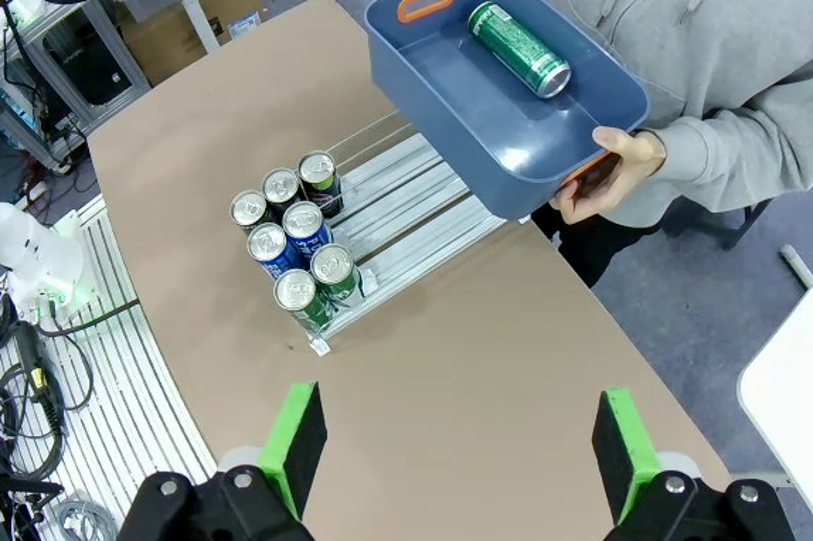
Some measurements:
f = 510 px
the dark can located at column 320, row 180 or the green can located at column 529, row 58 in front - The green can.
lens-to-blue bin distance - 552 mm.
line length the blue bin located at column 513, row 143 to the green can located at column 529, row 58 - 99 mm.
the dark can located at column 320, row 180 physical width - 52 mm.
